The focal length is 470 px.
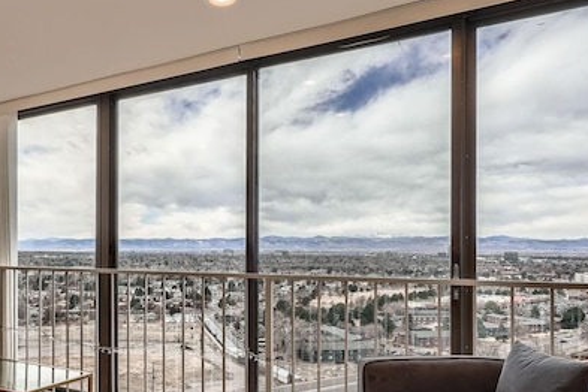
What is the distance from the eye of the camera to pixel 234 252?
311 cm

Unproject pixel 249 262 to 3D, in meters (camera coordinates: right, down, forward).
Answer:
(-0.30, 0.43, 3.03)

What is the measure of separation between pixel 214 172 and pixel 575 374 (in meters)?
2.29

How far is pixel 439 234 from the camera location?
270 centimetres

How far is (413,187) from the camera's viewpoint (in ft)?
9.11

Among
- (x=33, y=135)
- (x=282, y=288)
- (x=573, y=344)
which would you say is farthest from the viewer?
(x=33, y=135)

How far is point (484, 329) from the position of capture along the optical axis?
2.54 metres

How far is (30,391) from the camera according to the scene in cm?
216

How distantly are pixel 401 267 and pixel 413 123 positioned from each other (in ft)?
2.64

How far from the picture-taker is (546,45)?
266 cm

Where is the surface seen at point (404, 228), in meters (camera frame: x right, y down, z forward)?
(0.60, 0.19, 2.77)

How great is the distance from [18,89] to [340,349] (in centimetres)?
309

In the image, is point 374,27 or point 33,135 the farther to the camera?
point 33,135

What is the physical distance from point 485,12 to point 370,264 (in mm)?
1434

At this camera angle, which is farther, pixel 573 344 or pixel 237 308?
pixel 237 308

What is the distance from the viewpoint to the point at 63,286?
3423 millimetres

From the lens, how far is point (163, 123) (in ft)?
11.4

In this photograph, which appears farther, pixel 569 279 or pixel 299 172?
pixel 299 172

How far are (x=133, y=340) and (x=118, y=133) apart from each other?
1.59m

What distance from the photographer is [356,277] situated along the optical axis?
2.46m

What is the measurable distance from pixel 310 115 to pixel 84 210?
6.45 feet

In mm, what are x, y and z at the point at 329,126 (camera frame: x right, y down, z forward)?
(200, -411, 2990)

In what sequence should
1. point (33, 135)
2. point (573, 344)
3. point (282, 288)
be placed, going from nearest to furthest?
point (573, 344) → point (282, 288) → point (33, 135)
